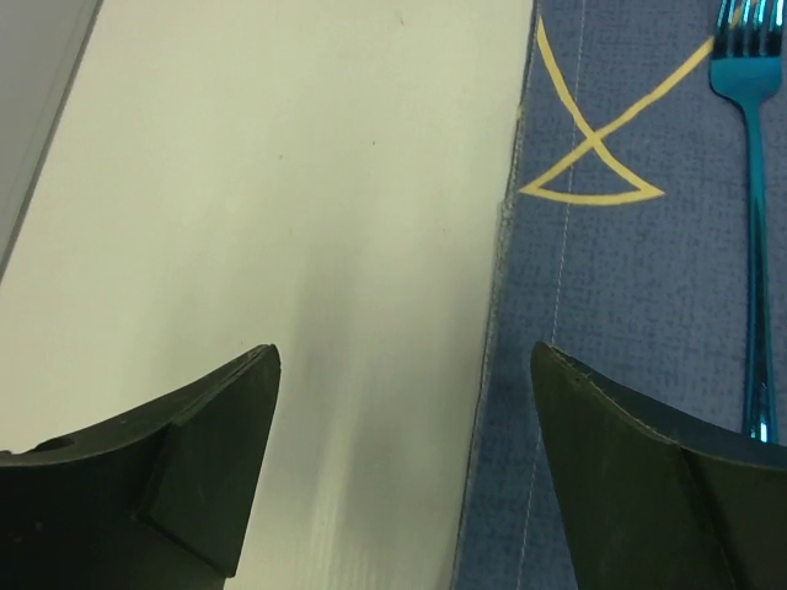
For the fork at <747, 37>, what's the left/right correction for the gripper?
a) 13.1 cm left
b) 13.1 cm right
b
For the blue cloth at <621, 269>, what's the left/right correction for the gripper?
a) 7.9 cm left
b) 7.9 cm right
b
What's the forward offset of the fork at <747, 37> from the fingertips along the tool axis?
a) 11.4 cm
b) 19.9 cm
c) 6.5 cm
a
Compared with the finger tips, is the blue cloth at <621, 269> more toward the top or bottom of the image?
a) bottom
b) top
b
